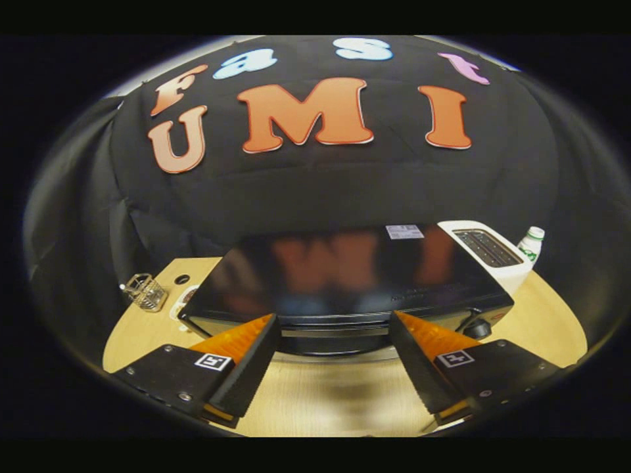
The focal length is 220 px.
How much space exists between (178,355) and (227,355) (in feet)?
0.090

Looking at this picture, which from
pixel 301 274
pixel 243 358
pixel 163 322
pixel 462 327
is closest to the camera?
pixel 243 358

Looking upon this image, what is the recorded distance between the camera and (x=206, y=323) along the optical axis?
0.607 feet

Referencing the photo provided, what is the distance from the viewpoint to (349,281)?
0.214 m

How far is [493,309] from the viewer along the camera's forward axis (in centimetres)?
13.6

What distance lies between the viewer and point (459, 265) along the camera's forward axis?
0.675ft

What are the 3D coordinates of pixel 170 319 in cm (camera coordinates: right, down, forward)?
(-39.7, 24.6, 43.9)

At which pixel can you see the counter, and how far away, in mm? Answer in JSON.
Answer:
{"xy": [328, 401], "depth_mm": 225}

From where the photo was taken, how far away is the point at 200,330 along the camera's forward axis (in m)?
0.198

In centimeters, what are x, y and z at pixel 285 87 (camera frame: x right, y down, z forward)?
(-8.9, -44.6, 42.4)

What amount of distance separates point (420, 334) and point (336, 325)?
0.077 metres

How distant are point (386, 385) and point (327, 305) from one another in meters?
0.212

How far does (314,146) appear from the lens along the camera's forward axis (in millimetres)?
528

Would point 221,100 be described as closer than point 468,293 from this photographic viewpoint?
No

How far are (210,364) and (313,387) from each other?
274 millimetres

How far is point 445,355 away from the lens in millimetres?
69

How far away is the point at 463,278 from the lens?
184 millimetres

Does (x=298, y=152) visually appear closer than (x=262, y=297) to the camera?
No
